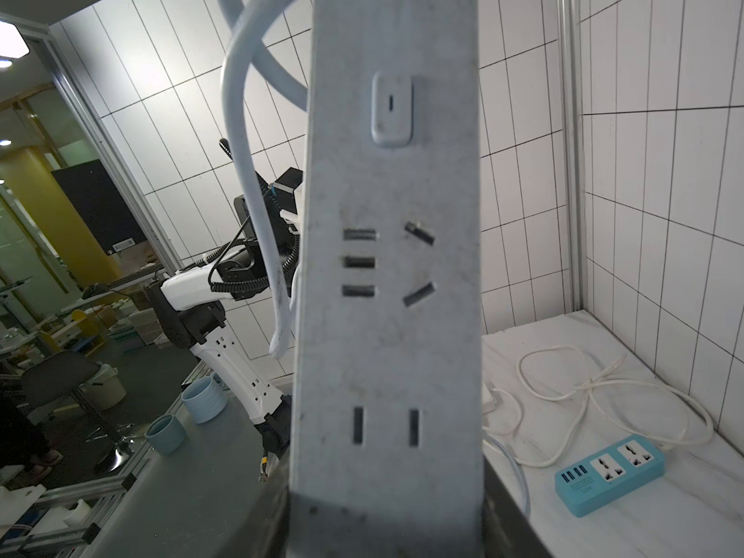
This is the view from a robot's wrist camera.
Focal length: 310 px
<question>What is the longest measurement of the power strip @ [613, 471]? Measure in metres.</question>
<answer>0.17 metres</answer>
